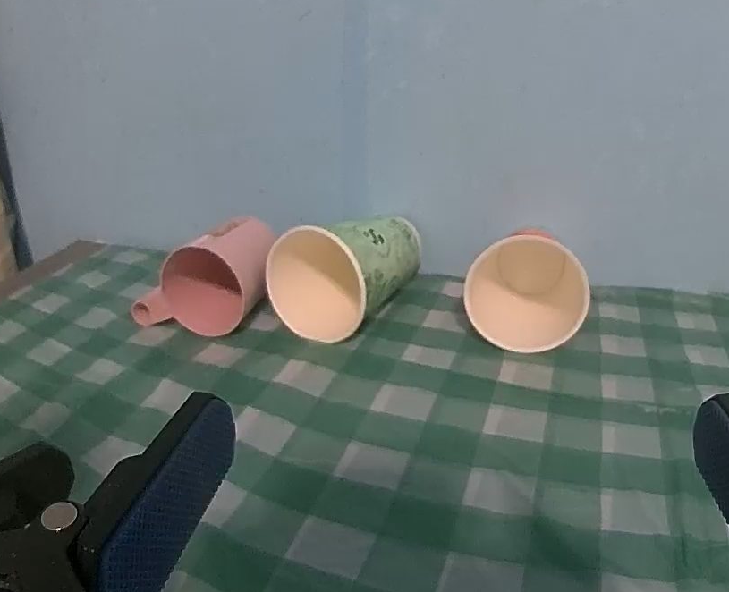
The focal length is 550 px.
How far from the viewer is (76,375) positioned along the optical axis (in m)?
0.36

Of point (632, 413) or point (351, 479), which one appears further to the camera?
point (632, 413)

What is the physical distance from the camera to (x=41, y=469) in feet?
0.40

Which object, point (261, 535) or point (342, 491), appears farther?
point (342, 491)

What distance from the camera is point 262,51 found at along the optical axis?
0.47 metres

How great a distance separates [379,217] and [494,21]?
0.19 metres

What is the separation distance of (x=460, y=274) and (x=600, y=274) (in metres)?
0.13

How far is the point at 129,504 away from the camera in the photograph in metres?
0.08

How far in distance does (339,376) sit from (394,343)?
0.06 meters

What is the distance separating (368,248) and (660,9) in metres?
0.30

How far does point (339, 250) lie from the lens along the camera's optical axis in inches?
16.34

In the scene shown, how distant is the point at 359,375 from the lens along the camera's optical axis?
36.8 cm

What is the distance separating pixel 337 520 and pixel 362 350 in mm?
162

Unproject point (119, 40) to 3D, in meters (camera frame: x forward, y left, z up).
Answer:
(0.510, 0.277, 0.262)

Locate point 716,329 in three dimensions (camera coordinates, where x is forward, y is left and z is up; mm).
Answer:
(391, -289, -34)

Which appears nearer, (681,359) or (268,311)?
(681,359)

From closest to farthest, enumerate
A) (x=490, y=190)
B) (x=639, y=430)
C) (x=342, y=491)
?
(x=342, y=491) → (x=639, y=430) → (x=490, y=190)

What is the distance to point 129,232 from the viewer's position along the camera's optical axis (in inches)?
23.84

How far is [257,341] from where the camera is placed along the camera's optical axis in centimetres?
41.0

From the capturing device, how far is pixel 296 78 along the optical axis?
18.61 inches

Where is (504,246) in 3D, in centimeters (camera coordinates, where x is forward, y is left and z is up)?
(37.6, -9.8, 3.4)

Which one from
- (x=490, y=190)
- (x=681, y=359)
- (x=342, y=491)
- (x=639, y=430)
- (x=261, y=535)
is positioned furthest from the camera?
(x=490, y=190)

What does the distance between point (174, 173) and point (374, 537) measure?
0.44 metres
